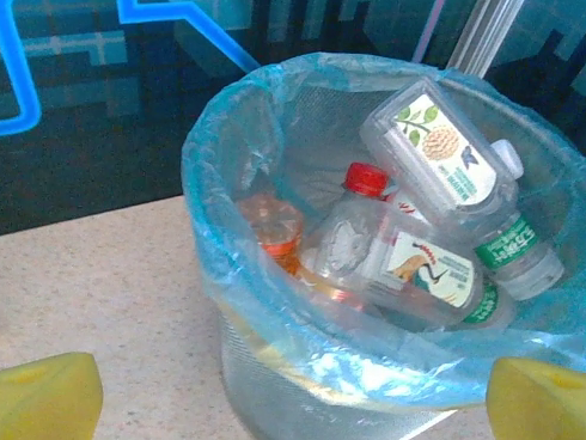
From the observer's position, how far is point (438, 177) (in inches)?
11.88

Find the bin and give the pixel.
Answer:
[217,222]

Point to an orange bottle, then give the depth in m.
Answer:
(272, 225), 0.349 m

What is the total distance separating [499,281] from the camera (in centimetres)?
32.4

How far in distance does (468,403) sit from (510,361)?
6.06 inches

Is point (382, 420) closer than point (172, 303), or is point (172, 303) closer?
point (382, 420)

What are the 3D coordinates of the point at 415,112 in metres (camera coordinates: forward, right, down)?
(0.302, 0.080, -0.070)

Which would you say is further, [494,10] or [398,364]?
[494,10]

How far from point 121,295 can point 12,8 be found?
0.298 metres

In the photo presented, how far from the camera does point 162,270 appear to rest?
54.3cm

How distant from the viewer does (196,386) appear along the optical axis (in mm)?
466

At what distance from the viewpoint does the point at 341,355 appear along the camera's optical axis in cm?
20.9

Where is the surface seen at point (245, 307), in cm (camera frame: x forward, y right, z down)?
(22.6, -2.3, 4.2)

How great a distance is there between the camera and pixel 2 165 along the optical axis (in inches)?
18.65

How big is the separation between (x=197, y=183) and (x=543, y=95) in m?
0.497

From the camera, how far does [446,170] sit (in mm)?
299

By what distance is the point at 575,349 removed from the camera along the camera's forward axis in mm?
222

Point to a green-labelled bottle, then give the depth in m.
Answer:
(484, 305), 0.330 m

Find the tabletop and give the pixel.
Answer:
(84, 282)

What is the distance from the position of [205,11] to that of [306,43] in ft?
0.426

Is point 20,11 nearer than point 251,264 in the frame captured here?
No

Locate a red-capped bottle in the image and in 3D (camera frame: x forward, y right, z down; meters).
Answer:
(358,240), at (0.287, 0.040, 0.013)

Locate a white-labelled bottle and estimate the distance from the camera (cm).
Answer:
(435, 145), 30.0 cm
